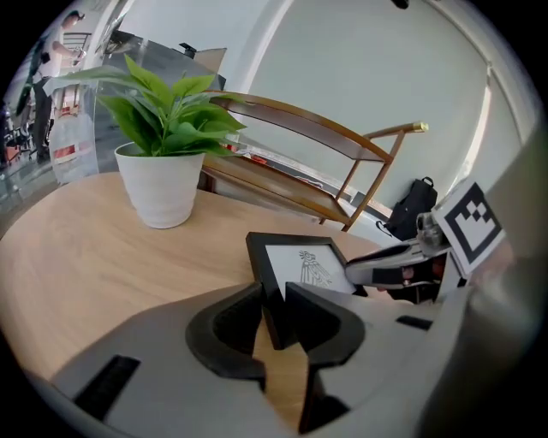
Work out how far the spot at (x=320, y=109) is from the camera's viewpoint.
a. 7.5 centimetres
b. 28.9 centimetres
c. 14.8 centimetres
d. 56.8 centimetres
d
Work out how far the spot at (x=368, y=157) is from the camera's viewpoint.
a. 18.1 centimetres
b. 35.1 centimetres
b
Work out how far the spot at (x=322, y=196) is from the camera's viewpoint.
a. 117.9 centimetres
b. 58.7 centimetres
b
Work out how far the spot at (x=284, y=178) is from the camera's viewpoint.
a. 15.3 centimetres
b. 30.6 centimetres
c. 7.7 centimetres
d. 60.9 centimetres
d
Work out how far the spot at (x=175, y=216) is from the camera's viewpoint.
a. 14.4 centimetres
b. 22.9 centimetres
a
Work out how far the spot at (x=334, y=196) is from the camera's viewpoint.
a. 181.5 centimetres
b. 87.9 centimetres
b
